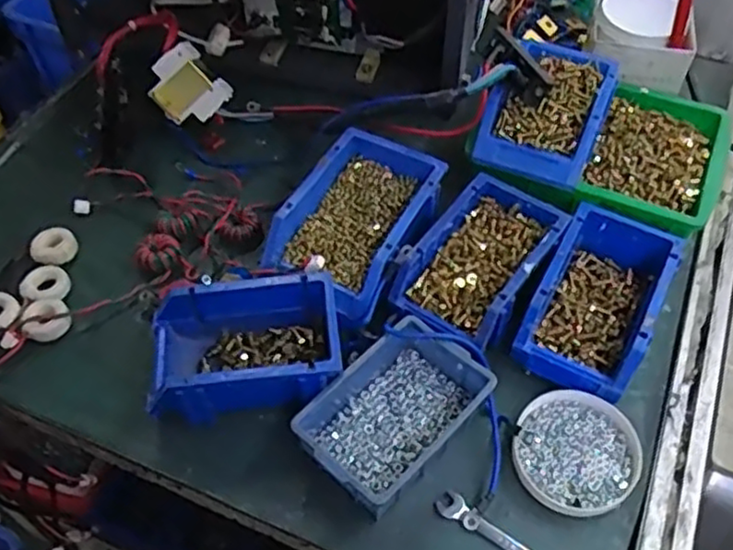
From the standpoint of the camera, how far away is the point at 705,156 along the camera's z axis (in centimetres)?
71.0

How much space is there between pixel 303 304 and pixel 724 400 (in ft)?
1.314

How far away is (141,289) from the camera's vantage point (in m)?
0.678

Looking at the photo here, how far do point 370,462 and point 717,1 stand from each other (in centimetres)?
87.7

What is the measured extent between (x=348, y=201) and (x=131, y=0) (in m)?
0.636

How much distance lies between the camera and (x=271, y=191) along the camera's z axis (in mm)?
803

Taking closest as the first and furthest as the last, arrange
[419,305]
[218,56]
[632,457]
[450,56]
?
[632,457], [419,305], [450,56], [218,56]

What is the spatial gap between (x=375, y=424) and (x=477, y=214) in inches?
9.01

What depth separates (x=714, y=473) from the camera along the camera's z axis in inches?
23.56

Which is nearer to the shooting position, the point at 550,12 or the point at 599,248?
the point at 599,248

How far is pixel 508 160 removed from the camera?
0.683 m

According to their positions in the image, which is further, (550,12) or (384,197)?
(550,12)

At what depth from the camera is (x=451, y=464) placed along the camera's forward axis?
1.891 feet

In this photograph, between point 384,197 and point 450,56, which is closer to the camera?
point 384,197

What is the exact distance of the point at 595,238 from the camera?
0.673 meters

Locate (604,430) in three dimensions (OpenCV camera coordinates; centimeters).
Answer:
(20.3, 13.3, 58.5)

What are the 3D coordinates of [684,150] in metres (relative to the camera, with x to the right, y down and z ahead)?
(0.333, -0.130, 0.720)

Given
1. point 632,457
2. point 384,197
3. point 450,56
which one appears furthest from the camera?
point 450,56

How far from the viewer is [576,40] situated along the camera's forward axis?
3.045ft

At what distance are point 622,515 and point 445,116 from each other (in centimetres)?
50.0

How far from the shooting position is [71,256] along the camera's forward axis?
714mm

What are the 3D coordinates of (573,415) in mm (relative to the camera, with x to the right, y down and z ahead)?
(179, 122, 594)

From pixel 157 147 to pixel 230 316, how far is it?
0.913 ft
